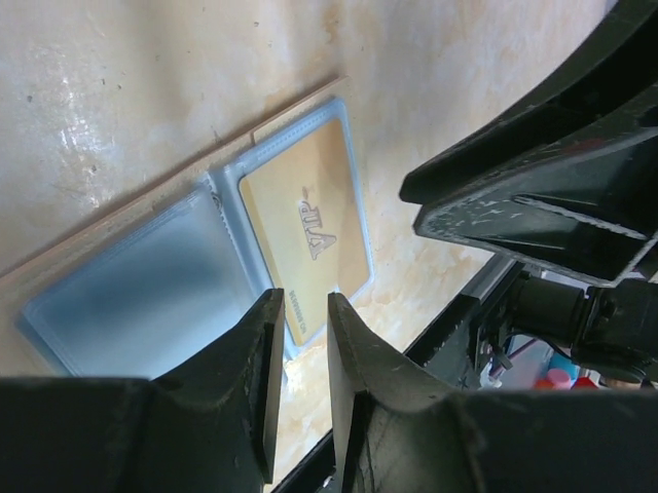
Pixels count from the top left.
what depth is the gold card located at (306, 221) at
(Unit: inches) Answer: 7.3 in
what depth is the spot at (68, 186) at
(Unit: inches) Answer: 4.4 in
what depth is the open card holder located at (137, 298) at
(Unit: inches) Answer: 5.3 in
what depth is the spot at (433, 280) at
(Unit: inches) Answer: 12.6 in
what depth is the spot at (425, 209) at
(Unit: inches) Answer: 6.6 in
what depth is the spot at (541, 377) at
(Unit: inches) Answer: 30.7 in
